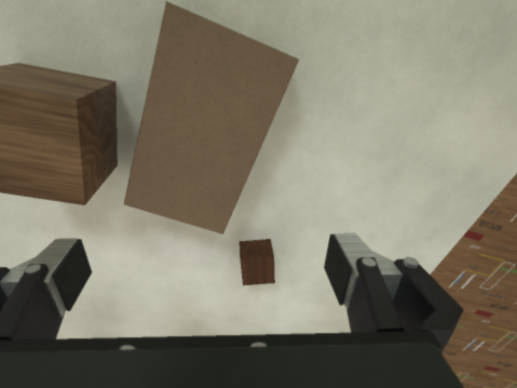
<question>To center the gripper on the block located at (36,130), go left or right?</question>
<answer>Left, no doubt.</answer>
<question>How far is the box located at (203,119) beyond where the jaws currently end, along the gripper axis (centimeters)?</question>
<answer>5.5cm in the pointing direction.</answer>
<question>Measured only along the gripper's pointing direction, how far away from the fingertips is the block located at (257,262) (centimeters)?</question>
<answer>6.6cm.</answer>
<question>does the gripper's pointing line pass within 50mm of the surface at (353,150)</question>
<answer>no</answer>
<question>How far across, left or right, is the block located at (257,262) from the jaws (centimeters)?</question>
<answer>Maybe 3.1cm to the right.</answer>
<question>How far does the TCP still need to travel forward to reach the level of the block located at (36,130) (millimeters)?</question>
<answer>It's 34mm.</answer>
